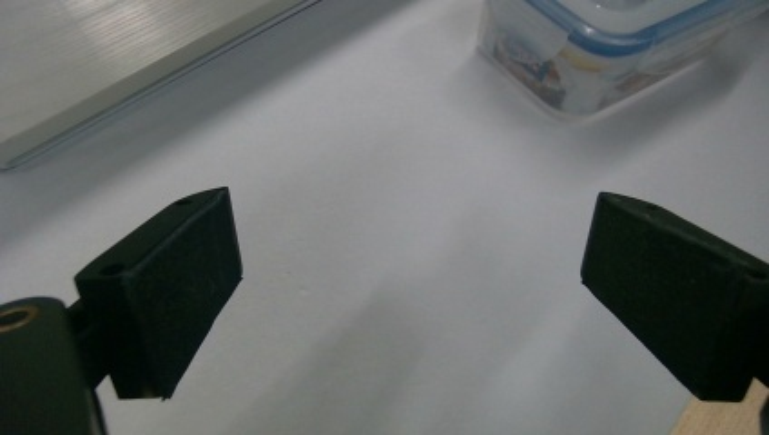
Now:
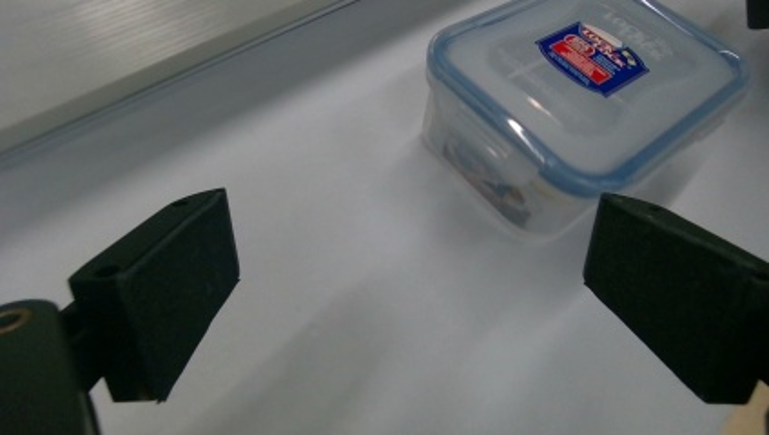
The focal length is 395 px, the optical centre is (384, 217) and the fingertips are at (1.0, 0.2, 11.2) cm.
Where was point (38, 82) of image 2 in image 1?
[51, 90]
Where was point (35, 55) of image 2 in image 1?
[47, 66]
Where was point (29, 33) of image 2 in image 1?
[42, 48]
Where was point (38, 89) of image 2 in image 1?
[51, 96]
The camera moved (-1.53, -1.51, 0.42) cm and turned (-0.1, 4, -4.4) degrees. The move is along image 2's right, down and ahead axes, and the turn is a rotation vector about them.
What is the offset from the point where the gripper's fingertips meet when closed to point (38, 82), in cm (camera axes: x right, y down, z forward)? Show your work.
Same point in image 1: (51, 90)
Lens distortion: small
With the camera's turn undone = (51, 90) rotated by (0.1, -4, 4.4) degrees = (12, 53)
Shift in y = 53 - 82 = -29 px
Pixels from centre = 53 - 217 = -164 px
Depth = (focal length · move down - pixels from centre · move ahead) / shift = (395 · (-1.51) - (-164) · 0.42) / (-29) = (-596.45 - (-68.88)) / (-29) = -527.57 / (-29) = 18.2 cm
Right of the camera ≈ -16.1 cm
Down from the camera ≈ -6.3 cm
From the fingertips = (right, down, depth) - fingertips = (-16.1, -6.3, 18.2) - (1.0, 0.2, 11.2) = (-17.1, -6.5, 7.0) cm
Would the fingertips close on that exact spot? no
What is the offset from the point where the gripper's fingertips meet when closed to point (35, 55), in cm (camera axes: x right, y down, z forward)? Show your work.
Same point in image 1: (47, 66)
Lens distortion: small
With the camera's turn undone = (47, 66) rotated by (0.1, -4, 4.4) degrees = (10, 27)
Shift in y = 27 - 55 = -28 px
Pixels from centre = 27 - 217 = -190 px
Depth = (focal length · move down - pixels from centre · move ahead) / shift = (395 · (-1.51) - (-190) · 0.42) / (-28) = (-596.45 - (-79.8)) / (-28) = -516.65 / (-28) = 18.5 cm
Right of the camera ≈ -16.5 cm
Down from the camera ≈ -7.7 cm
From the fingertips = (right, down, depth) - fingertips = (-16.5, -7.7, 18.5) - (1.0, 0.2, 11.2) = (-17.5, -7.9, 7.3) cm
Would the fingertips close on that exact spot? no
